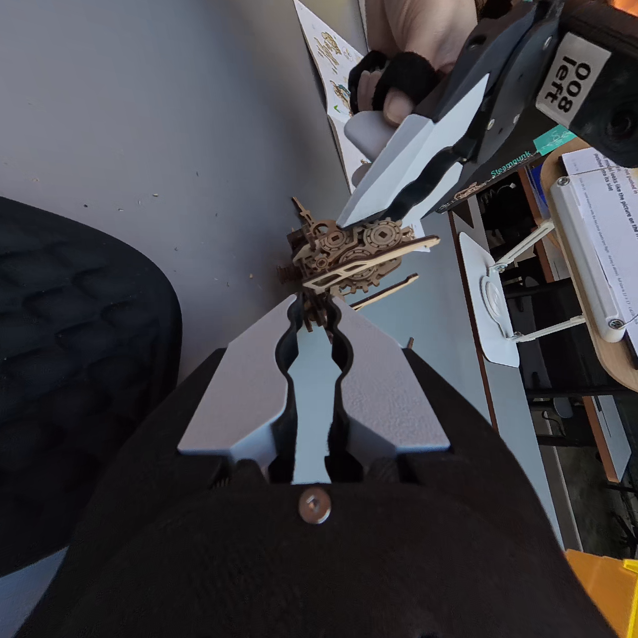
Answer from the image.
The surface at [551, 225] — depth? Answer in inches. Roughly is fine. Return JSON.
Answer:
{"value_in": 15}
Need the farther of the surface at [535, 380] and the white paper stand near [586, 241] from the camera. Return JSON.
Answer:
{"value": "surface at [535, 380]"}
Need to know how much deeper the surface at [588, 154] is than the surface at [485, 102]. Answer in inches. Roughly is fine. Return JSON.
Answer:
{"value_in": 8}
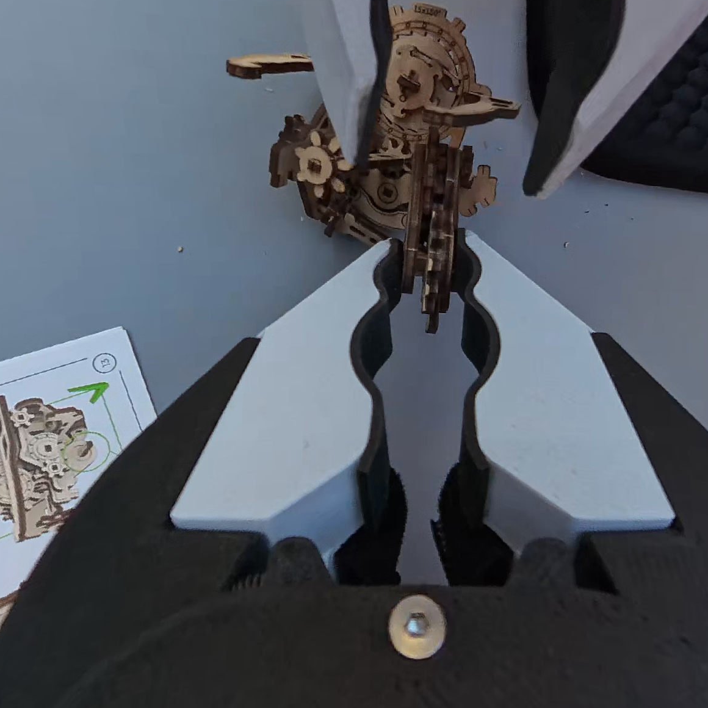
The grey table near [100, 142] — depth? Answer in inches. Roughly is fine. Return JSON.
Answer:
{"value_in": 7}
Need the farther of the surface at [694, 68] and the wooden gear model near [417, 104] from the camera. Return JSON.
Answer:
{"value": "surface at [694, 68]"}
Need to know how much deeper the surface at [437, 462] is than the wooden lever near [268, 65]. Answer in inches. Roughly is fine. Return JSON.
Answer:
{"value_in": 3}
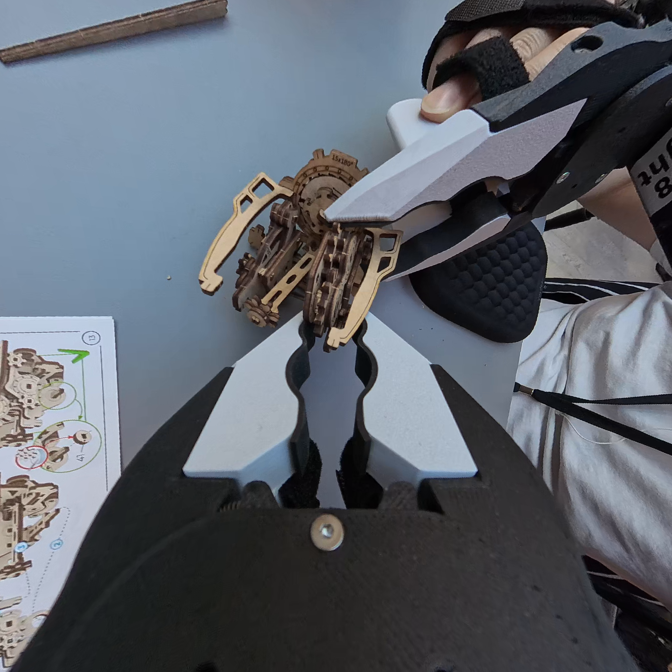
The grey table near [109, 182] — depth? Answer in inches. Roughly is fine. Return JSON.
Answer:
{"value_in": 5}
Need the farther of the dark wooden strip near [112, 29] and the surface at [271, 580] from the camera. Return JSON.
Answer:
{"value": "dark wooden strip near [112, 29]"}
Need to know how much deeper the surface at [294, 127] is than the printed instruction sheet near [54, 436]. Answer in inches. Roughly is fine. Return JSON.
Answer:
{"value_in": 2}
